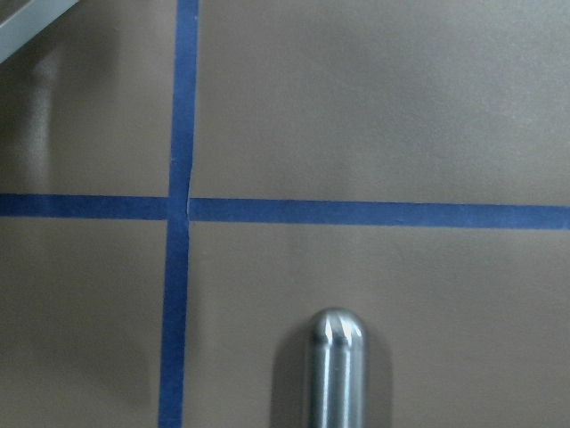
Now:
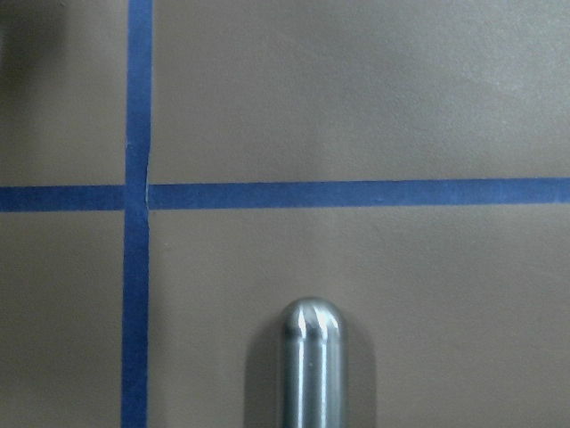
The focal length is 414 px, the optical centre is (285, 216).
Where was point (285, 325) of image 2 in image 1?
[313, 332]
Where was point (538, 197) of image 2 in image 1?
[547, 223]
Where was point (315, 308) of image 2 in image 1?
[341, 318]
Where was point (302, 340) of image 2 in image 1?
[328, 346]
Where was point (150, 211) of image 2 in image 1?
[190, 222]
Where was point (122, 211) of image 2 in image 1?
[165, 221]
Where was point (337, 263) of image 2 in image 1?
[360, 277]
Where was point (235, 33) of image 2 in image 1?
[273, 62]
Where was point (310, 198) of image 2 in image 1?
[337, 216]
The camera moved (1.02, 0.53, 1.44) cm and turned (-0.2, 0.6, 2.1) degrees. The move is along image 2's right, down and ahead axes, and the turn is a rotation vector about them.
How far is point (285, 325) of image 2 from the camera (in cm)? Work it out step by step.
Match in image 1: (313, 332)
Lens distortion: small
Corrected for the turn = (313, 332) rotated by (0.2, -0.6, -2.1) degrees = (313, 329)
Disparity in x = 313 - 285 = 28 px
Pixels from centre = 313 - 285 = 28 px
Depth = (focal length · move right - pixels from centre · move ahead) / disparity = (414 · 1.02 - 28 · 1.44) / 28 = (422.28 - 40.32) / 28 = 381.96 / 28 = 13.6 cm
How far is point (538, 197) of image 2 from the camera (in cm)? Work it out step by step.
Match in image 1: (547, 223)
Lens distortion: small
Corrected for the turn = (547, 223) rotated by (0.2, -0.6, -2.1) degrees = (541, 212)
Disparity in y = 212 - 197 = 15 px
Pixels from centre = 212 - 216 = -4 px
Depth = (focal length · move down - pixels from centre · move ahead) / disparity = (414 · 0.53 - (-4) · 1.44) / 15 = (219.42 - (-5.76)) / 15 = 225.18 / 15 = 15.0 cm
